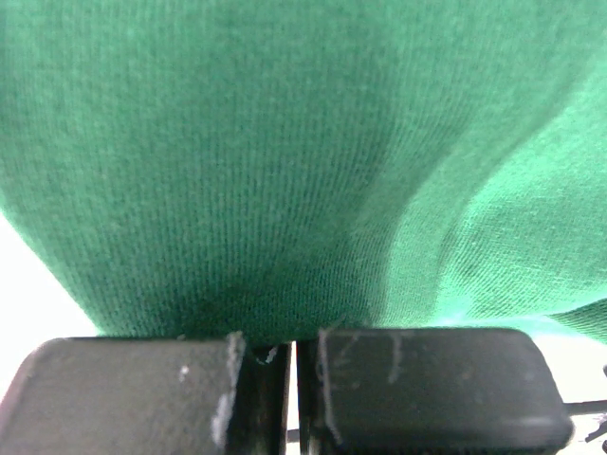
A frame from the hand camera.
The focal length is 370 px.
viewer distance to the point at (334, 336): 3.5 centimeters
the point at (66, 409) vs the point at (58, 308) nearer: The point at (66, 409)
camera depth of the point at (98, 431): 2.9 centimeters
which farther the point at (346, 421) or the point at (0, 300): The point at (0, 300)
direct distance the point at (66, 409)–the point at (0, 300): 16.7 centimeters
